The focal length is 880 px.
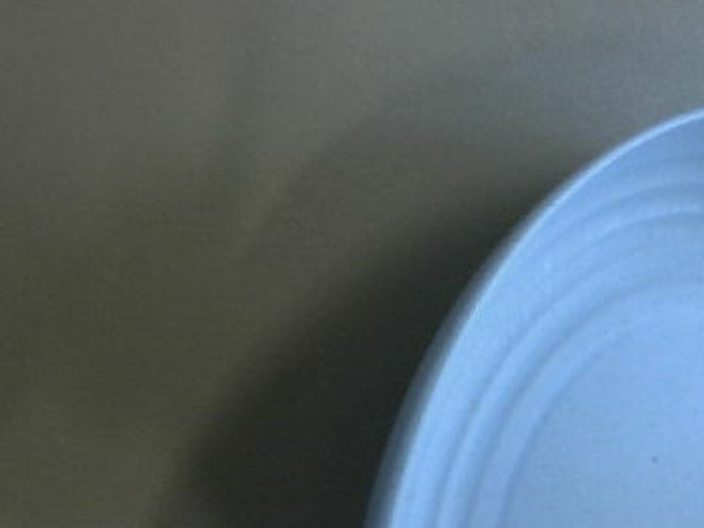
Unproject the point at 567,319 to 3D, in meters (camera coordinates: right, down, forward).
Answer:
(0.047, 0.012, 0.196)

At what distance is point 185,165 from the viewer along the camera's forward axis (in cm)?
17.7

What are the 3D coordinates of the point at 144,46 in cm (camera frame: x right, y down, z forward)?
(-4.2, -4.4, 17.3)

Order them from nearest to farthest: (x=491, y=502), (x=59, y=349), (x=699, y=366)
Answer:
1. (x=59, y=349)
2. (x=491, y=502)
3. (x=699, y=366)

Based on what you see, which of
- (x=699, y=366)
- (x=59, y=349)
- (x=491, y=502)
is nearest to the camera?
(x=59, y=349)

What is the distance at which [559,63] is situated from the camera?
0.694ft

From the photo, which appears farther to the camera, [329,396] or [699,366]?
[699,366]

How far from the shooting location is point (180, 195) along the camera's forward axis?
17.7 cm

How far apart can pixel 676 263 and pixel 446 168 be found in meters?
0.058

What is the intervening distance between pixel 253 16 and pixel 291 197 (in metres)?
0.039

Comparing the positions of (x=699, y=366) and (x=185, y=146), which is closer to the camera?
(x=185, y=146)

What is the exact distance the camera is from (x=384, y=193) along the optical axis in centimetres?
19.5

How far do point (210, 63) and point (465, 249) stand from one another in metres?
0.072

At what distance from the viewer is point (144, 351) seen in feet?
0.575

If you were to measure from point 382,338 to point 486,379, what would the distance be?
0.98 inches

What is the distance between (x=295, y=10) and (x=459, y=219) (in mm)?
60

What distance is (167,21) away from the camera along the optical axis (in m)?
0.174

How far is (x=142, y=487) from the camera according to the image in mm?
176

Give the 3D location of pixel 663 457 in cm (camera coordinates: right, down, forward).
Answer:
(7.2, 4.5, 21.3)

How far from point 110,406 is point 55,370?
0.043 ft

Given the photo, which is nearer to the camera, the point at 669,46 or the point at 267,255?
the point at 267,255

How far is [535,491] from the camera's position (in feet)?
0.642

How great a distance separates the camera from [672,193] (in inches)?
7.90
